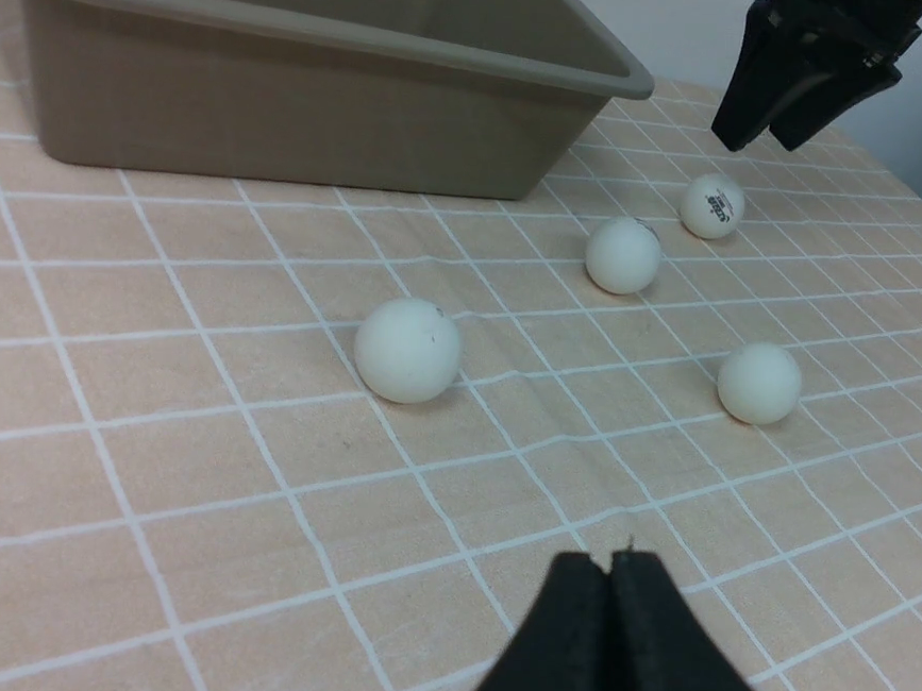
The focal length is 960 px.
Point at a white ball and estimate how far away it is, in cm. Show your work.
Position in the image: (407, 341)
Opposite edges: (371, 314), (444, 388)
Size in pixels = √((444 - 371)² + (388 - 314)²) = 104 px
Real size ≈ 3.7 cm
Distance from the camera = focal length × real size / size in pixels = 960 × 3.7 / 104 = 34.2 cm
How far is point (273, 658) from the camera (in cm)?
26.1
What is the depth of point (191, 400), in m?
0.32
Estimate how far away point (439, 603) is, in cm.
30.0
